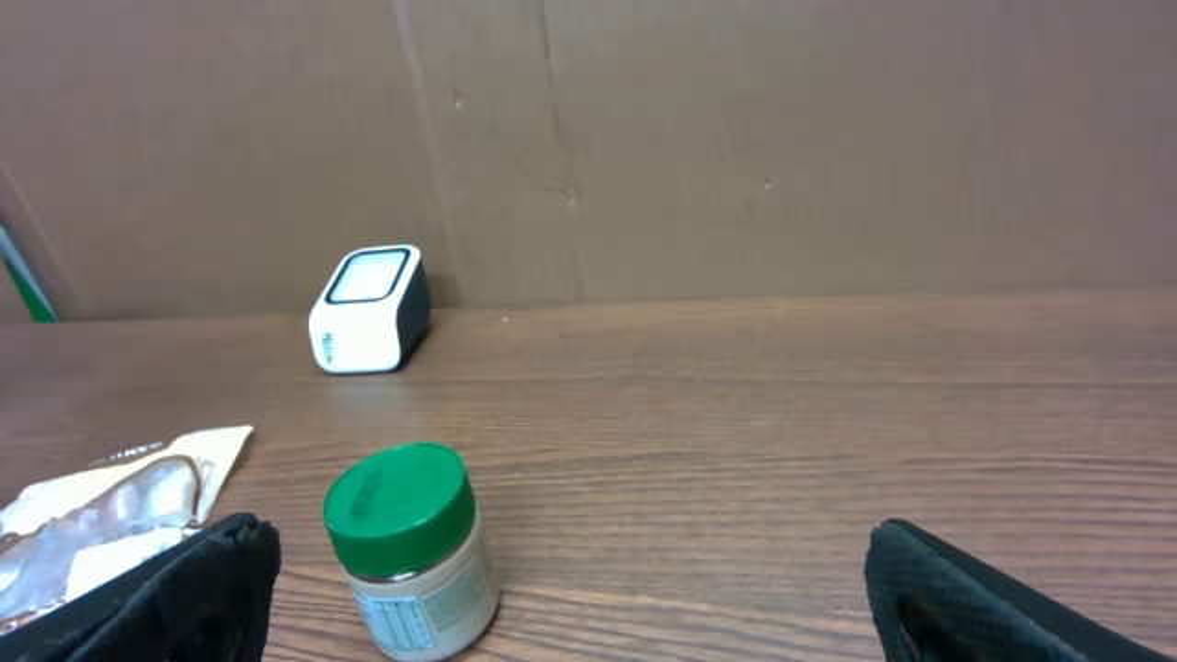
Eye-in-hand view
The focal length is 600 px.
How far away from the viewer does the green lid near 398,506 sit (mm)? 263 mm
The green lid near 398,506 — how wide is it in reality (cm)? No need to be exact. 6 cm
